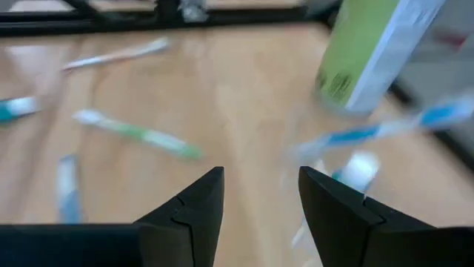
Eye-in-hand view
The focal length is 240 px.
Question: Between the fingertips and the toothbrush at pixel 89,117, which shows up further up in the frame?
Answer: the toothbrush at pixel 89,117

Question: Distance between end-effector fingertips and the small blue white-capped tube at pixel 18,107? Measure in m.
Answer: 0.381 metres

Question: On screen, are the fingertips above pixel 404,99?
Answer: no

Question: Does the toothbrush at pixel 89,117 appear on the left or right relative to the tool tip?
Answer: left

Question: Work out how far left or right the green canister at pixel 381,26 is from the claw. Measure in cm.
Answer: right by 15.4 centimetres

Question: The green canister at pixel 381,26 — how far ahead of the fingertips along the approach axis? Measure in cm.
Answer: 20.5 centimetres

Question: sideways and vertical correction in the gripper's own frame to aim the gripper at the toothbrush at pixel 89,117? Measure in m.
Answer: left by 0.221 metres, down by 0.040 metres

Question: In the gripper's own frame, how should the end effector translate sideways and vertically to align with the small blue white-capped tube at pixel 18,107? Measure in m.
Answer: left by 0.311 metres, down by 0.023 metres

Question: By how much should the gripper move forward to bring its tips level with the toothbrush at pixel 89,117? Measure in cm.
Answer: 22.8 centimetres

